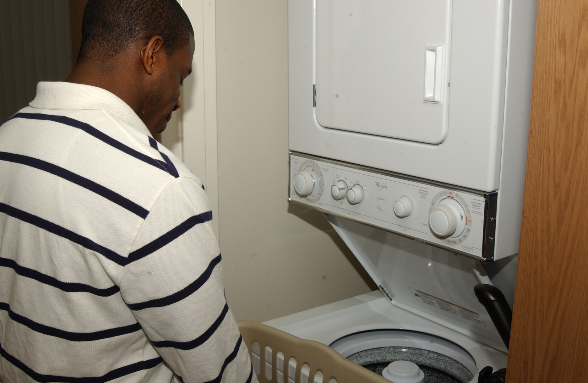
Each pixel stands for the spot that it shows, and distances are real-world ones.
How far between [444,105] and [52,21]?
296 cm

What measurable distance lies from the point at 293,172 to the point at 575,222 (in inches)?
34.0

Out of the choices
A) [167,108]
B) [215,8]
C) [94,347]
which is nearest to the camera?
[94,347]

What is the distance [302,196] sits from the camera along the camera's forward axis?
148cm

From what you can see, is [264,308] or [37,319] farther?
[264,308]

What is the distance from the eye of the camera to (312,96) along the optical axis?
4.52ft

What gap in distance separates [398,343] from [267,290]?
483 mm

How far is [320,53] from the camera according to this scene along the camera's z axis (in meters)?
1.34

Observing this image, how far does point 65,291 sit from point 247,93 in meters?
1.02

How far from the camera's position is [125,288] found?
30.4 inches

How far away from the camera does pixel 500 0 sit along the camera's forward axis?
2.96 feet

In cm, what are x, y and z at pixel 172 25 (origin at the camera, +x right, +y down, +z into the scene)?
(-22, -31, 95)

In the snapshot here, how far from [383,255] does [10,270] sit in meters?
1.03

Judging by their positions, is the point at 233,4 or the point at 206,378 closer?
the point at 206,378

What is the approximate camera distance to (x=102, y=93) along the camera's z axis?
829 mm

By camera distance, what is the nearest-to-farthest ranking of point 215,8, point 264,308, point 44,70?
point 215,8 < point 264,308 < point 44,70

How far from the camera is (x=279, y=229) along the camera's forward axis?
1808 millimetres

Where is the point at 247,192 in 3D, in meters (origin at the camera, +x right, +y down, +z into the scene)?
(-0.16, 0.00, 1.72)

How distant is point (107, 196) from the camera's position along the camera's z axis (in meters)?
0.75

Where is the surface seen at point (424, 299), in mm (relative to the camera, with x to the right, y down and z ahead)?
(407, 337, 1596)

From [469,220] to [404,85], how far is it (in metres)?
0.31

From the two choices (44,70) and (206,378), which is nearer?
(206,378)

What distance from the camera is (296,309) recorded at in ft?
6.25
